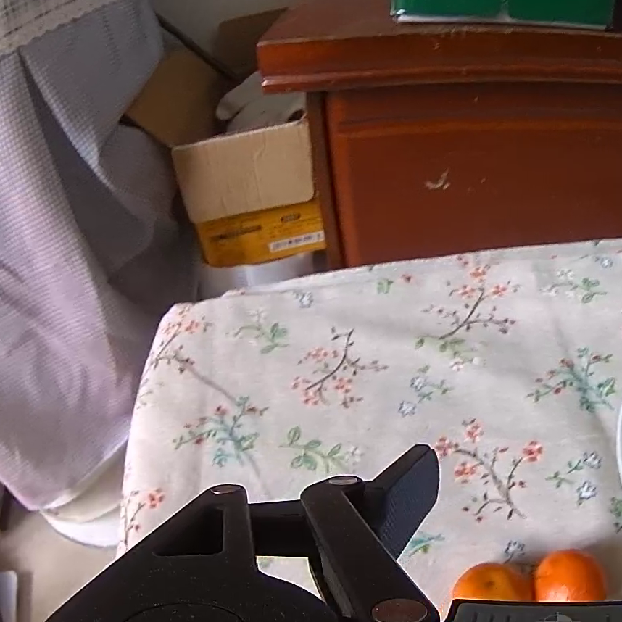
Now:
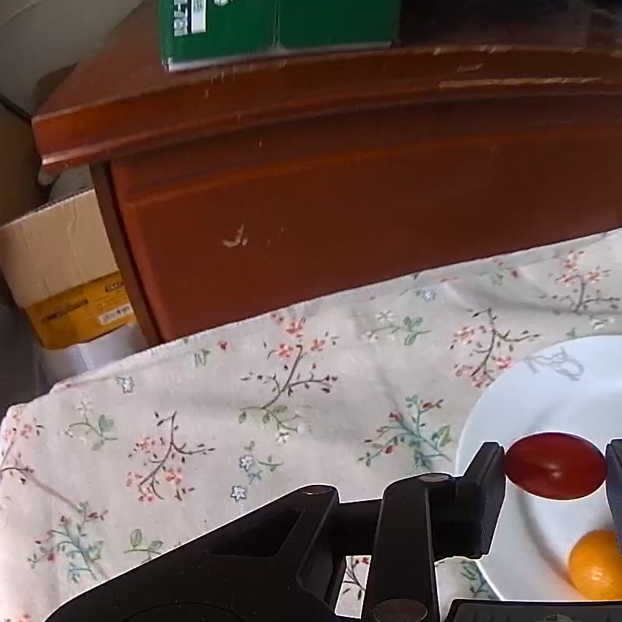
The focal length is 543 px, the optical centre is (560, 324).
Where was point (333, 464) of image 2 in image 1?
[501, 396]
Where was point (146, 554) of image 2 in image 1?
[302, 452]
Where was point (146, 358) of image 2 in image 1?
[327, 279]
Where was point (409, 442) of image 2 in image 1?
[576, 387]
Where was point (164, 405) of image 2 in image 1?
[341, 322]
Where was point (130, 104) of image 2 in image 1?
[361, 43]
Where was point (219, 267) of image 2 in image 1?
[417, 205]
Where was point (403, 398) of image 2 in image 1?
[574, 348]
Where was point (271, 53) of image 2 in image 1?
[498, 19]
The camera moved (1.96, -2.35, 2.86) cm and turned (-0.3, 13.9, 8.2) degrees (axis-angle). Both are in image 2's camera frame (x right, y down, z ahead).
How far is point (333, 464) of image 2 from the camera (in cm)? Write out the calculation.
Match in image 1: (501, 396)
Lens distortion: too large to triangulate
Depth by eye ≈ 24.9 cm
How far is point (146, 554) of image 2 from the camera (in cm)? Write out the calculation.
Match in image 1: (302, 452)
Lens distortion: too large to triangulate
Depth by eye ≈ 18.5 cm
